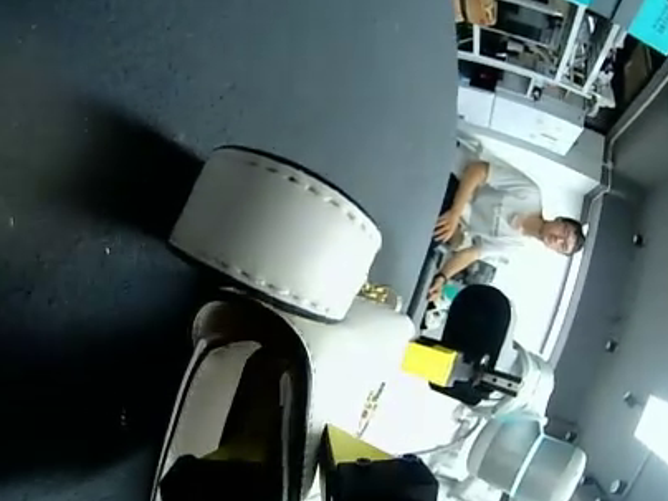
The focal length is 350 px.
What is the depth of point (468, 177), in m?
1.288
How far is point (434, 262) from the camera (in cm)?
113.8
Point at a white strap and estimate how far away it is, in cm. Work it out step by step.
Location: (260, 220)
Opposite edges: (250, 287), (310, 175)
Size in the image = √((310 - 250)² + (287 - 175)²) = 127 px
Real size ≈ 2.3 cm
Distance from the camera = focal length · real size / size in the image = 350 · 2.3 / 127 = 6.3 cm
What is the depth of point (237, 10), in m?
0.062
